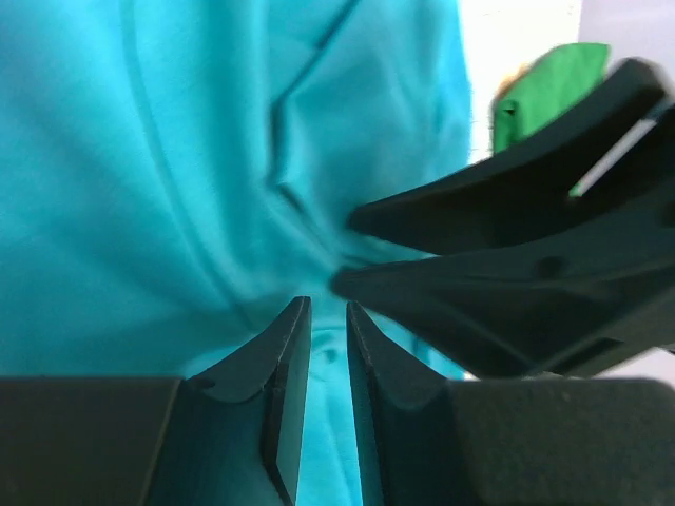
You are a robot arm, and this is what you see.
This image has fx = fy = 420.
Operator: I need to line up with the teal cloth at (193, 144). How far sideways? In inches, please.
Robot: Left: 1.5 inches.
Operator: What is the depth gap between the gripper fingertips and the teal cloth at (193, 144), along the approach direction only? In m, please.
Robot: 0.018 meters.
